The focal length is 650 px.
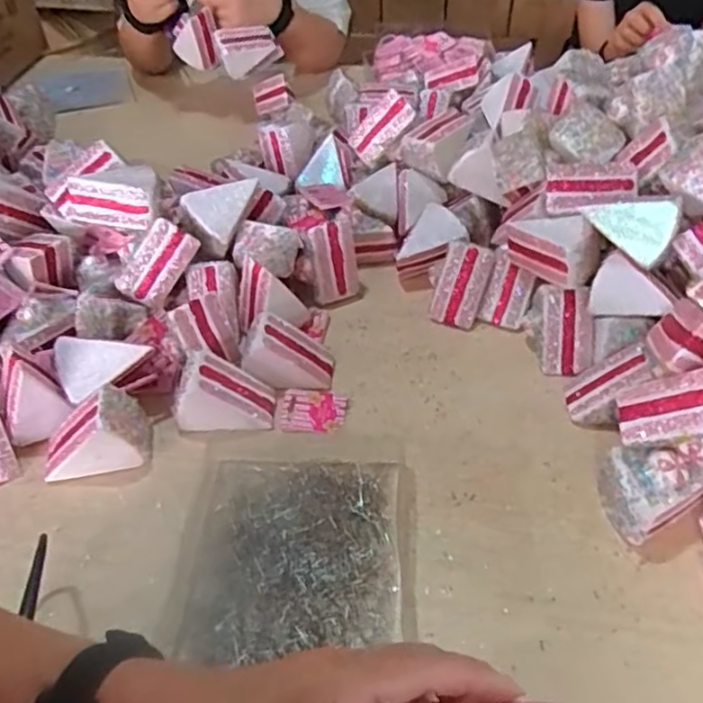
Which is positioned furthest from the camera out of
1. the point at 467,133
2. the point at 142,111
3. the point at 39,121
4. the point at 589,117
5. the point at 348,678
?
the point at 142,111

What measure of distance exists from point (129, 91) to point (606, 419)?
1103mm

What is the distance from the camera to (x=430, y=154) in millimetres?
827

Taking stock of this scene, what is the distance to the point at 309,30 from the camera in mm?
1218

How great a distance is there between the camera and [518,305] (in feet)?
2.41

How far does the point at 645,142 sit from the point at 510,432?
339 millimetres

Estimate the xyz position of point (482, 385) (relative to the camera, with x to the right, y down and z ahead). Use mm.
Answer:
(135, 36, 672)

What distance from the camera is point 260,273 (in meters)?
0.69

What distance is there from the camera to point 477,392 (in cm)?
66.5

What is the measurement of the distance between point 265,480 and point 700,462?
36.7 cm

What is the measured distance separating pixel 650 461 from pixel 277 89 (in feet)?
2.87

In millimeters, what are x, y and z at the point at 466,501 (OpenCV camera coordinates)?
(102, 132, 572)

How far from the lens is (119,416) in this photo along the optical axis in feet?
1.95

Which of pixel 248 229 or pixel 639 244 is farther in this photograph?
pixel 248 229

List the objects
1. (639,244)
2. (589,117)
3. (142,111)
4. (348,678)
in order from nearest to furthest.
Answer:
(348,678) < (639,244) < (589,117) < (142,111)

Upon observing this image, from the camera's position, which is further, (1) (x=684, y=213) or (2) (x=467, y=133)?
(2) (x=467, y=133)

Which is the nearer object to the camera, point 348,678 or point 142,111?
point 348,678

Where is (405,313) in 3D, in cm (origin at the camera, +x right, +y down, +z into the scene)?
(6.4, -4.5, 76.5)

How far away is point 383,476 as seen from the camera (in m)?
0.59

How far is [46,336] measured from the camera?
0.70 m

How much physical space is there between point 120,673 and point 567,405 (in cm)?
47.6

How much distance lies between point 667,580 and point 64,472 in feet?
1.73

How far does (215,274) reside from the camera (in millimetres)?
743
